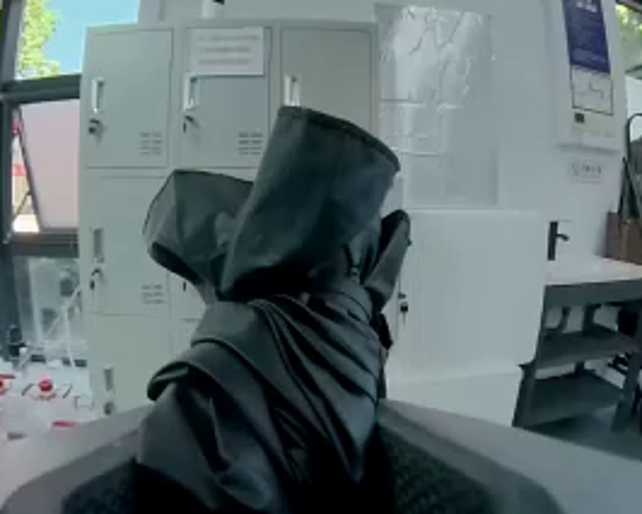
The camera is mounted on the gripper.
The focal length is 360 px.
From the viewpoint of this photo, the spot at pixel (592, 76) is 1.586 metres away.
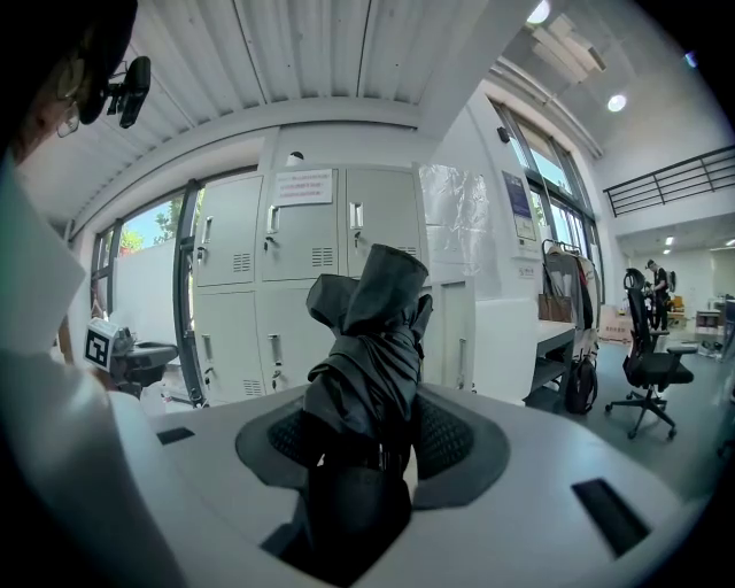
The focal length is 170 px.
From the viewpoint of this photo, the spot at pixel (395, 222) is 0.602 metres away.
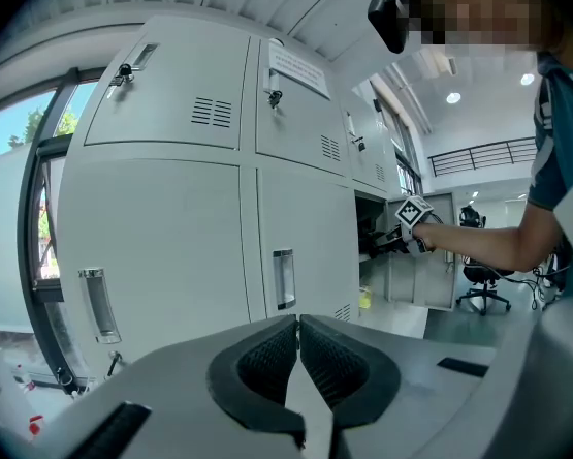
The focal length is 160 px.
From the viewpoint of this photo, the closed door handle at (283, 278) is 0.280 metres away.
